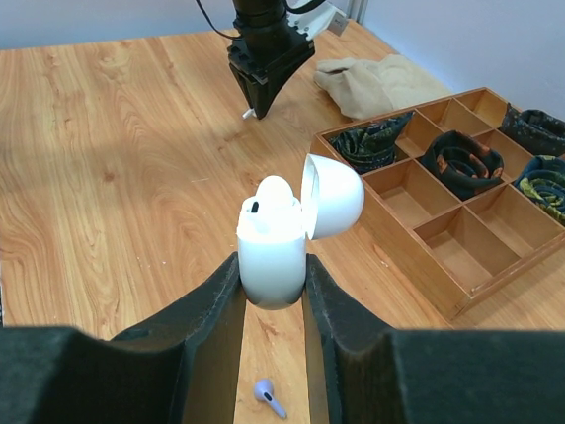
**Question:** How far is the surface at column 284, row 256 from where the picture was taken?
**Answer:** The estimated depth of the surface at column 284, row 256 from the camera is 10.7 centimetres.

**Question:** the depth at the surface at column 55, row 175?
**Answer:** The image puts the surface at column 55, row 175 at a depth of 44.7 centimetres.

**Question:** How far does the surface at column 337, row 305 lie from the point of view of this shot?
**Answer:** The depth of the surface at column 337, row 305 is 9.3 centimetres.

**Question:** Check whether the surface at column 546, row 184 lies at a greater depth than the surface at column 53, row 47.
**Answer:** nope

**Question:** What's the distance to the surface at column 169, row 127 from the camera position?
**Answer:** The surface at column 169, row 127 sits 53.0 centimetres from the camera.

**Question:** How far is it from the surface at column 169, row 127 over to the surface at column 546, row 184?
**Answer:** As the crow flies, the surface at column 169, row 127 to the surface at column 546, row 184 is 49.8 centimetres.

